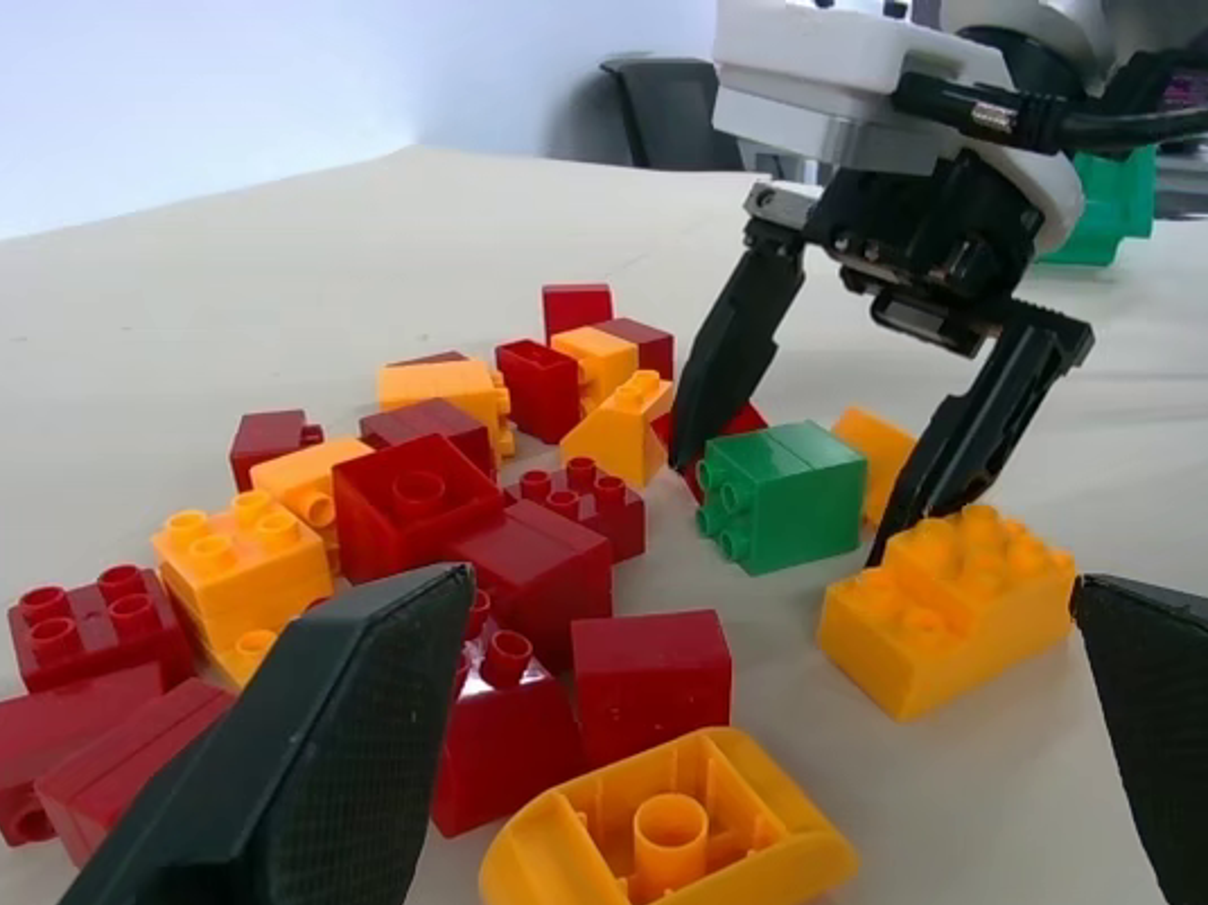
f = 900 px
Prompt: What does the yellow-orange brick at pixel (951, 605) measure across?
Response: Best guess: 4.2 centimetres.

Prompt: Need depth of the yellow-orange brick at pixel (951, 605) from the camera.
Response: It's 20.8 centimetres away.

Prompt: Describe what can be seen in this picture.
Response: Red, yellow and green toy building bricks are scattered on a pale table, with a white and black robot arm reaching down among them and dark gripper fingers at the photo's edges.

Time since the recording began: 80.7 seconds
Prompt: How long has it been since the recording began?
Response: It has been 80.7 seconds since the recording began.

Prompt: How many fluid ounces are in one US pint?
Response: 16 US fluid ounces

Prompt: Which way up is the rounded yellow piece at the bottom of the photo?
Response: Upside down, hollow side showing

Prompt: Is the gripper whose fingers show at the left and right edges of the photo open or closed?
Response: The gripper is open.

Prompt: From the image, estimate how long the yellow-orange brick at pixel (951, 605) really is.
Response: Around 6.2 centimetres, longest side.

